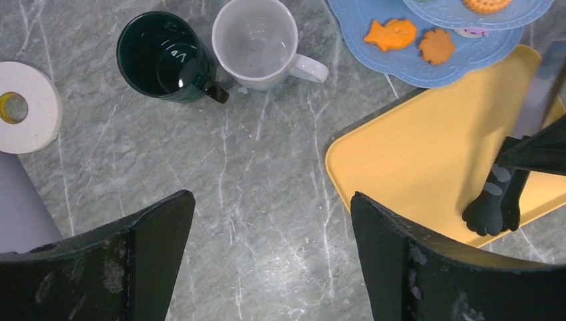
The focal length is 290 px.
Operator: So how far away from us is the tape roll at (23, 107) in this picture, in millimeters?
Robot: 387 millimeters
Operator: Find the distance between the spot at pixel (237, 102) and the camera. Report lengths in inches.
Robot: 15.2 inches
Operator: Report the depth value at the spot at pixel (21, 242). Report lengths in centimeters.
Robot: 37.3 centimeters
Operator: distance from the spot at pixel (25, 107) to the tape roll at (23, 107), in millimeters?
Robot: 2 millimeters
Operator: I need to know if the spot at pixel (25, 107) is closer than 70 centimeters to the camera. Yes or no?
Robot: Yes
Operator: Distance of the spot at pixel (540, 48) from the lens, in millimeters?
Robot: 375 millimeters
